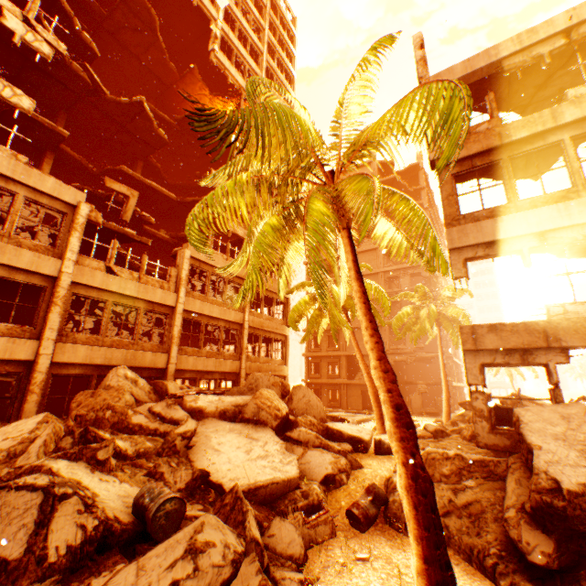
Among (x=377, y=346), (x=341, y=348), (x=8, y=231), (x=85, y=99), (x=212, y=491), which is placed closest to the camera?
(x=377, y=346)

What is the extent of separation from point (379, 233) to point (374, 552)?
6.46m

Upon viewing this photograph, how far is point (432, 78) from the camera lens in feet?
34.9

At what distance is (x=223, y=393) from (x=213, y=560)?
882 centimetres

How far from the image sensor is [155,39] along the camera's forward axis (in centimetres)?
1972

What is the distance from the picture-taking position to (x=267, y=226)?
576 centimetres

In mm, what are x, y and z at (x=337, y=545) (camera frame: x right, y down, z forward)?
(883, 5014, 5824)

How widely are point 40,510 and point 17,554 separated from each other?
16.3 inches

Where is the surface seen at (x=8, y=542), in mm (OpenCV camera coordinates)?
(-3299, 2896, 3400)

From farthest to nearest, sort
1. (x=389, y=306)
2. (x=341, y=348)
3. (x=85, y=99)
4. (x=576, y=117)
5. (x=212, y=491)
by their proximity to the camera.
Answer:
(x=341, y=348)
(x=85, y=99)
(x=389, y=306)
(x=576, y=117)
(x=212, y=491)

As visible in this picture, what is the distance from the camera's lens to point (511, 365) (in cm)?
743

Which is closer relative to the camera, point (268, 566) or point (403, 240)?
point (268, 566)

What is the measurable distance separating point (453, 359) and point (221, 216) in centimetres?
3914

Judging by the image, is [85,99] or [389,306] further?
[85,99]

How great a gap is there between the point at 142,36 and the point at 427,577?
28.3 m

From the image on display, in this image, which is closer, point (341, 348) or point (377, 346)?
point (377, 346)

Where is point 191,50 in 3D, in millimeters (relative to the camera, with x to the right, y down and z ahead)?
(-7969, -19076, 23078)

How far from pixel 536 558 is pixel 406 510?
2.45 m

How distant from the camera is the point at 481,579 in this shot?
4.44 metres

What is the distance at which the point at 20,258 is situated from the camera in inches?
392

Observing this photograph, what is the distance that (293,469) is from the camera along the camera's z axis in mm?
7434

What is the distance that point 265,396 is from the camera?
415 inches

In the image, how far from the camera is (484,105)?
1120 centimetres
